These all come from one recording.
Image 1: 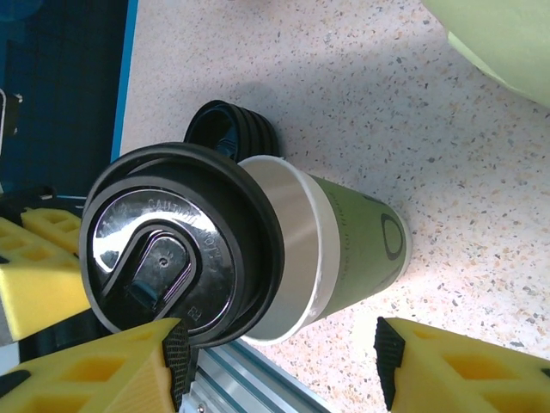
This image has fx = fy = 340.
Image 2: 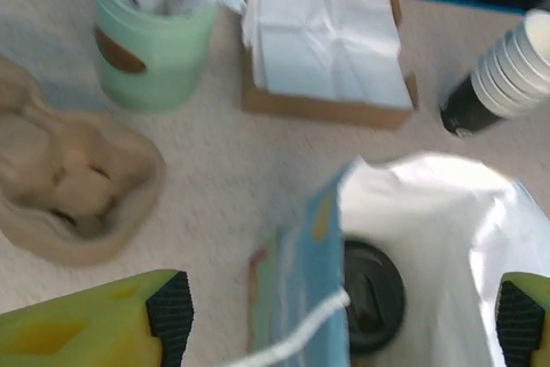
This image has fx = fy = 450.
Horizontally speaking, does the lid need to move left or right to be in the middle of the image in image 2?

Left.

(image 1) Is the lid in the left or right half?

Left.

